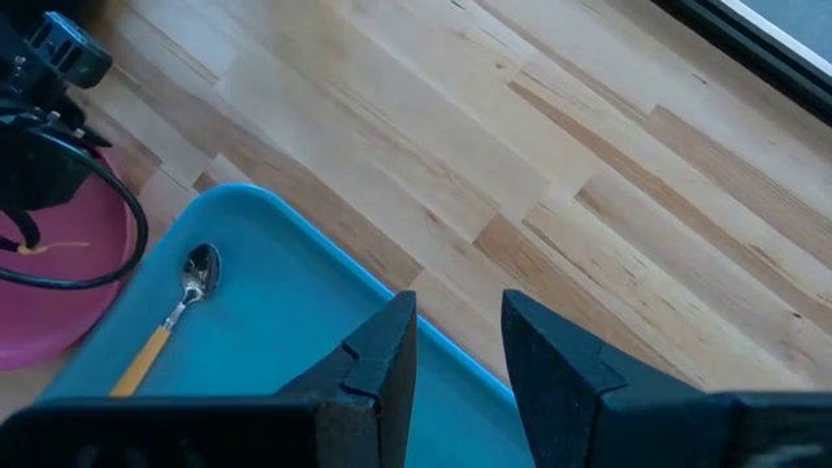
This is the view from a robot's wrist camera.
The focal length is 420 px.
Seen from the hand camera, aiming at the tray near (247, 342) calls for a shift down.
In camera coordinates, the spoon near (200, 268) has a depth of 389 millimeters.
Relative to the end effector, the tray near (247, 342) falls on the left.
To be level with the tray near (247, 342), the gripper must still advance 246 millimeters.
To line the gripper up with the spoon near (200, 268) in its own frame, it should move 218 millimeters left and 110 millimeters down.
